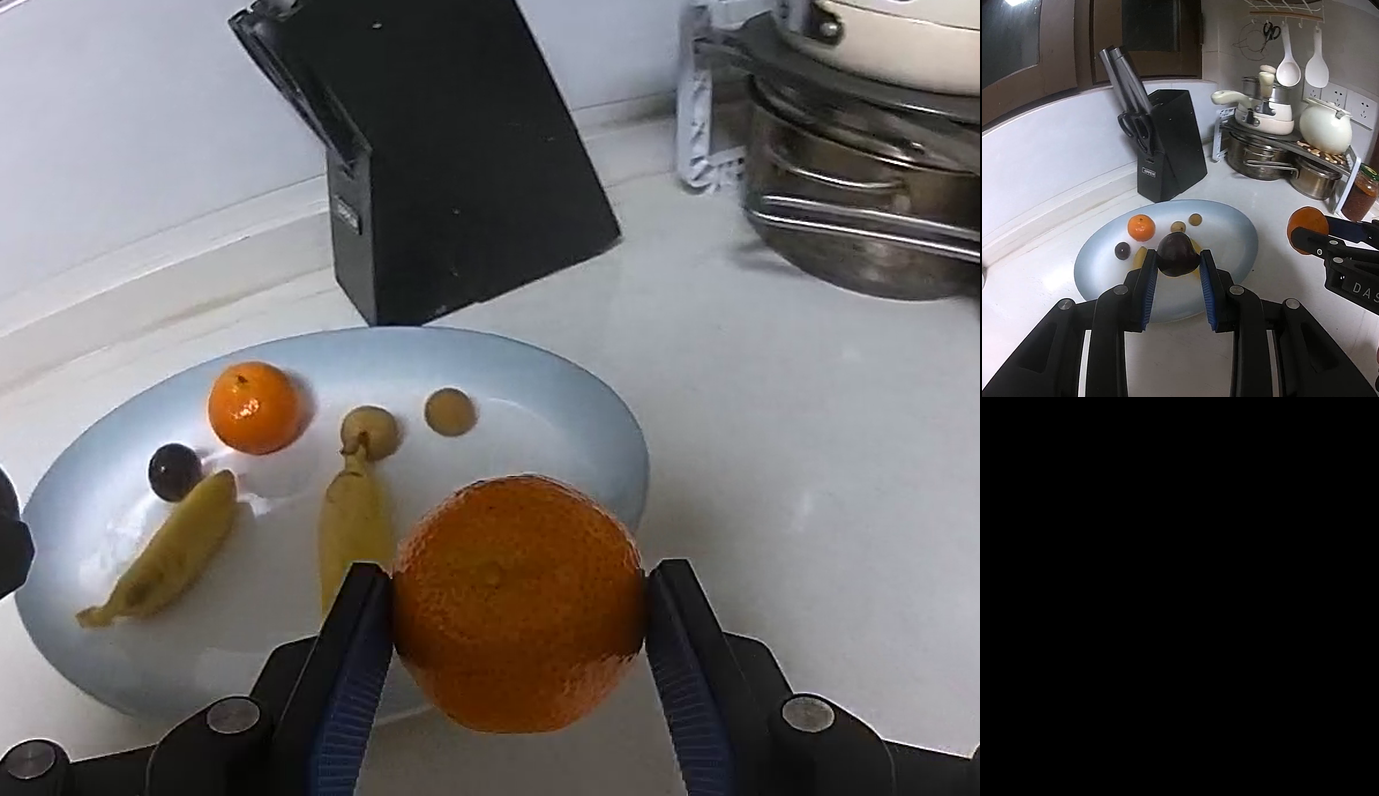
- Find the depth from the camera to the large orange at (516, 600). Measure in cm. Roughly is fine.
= 11
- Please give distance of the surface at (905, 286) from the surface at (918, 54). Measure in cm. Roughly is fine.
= 14
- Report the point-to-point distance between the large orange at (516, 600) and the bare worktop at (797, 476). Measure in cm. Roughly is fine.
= 24
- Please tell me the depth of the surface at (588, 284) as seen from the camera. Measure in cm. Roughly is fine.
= 43
